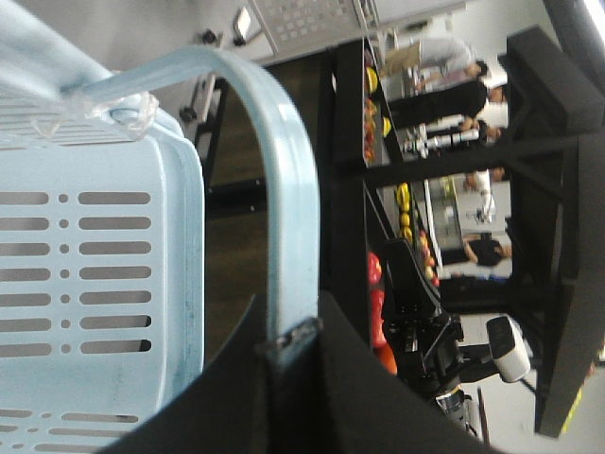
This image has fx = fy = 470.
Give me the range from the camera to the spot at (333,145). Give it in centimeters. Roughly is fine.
It's roughly 163cm from the lens.
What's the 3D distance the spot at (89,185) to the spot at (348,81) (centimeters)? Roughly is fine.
They're about 155cm apart.
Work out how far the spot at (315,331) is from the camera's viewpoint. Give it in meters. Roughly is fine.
0.10m or so.
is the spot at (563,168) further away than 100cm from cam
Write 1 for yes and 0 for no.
1
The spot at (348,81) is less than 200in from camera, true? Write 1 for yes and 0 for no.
1
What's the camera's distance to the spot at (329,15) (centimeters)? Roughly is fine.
Close to 173cm.
